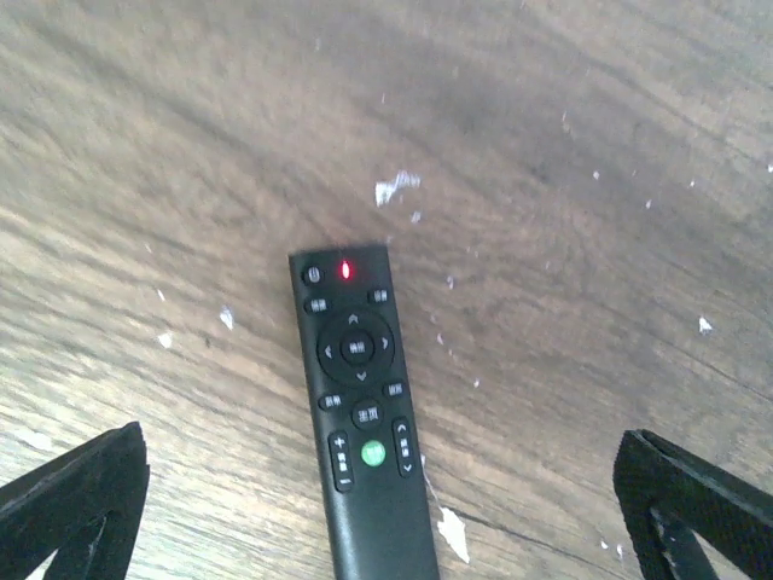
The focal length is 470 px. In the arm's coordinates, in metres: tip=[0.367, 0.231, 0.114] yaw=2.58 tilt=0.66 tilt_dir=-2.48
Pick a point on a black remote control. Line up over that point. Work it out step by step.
Black remote control: pixel (377, 506)
Where the gripper would land: (334, 420)
Error right in the image ~ 0.017 m
Error up in the image ~ -0.032 m
Image right, in the arm's axes = (cos(yaw), sin(yaw)) = (cos(2.58), sin(2.58)) = (-0.846, 0.533)
Image up, in the arm's axes = (-sin(yaw), cos(yaw)) = (-0.533, -0.846)
Move = error right * image right + error up * image up = 0.017 * (-0.846, 0.533) + (-0.032) * (-0.533, -0.846) = (0.003, 0.036) m
Goal = tip + move = (0.367, 0.231) + (0.003, 0.036) = (0.370, 0.267) m
Distance to move = sqrt(0.003**2 + 0.036**2) = 0.036 m
Lined up to begin with (within 0.02 m)? 0.036 >= 0.02, so no
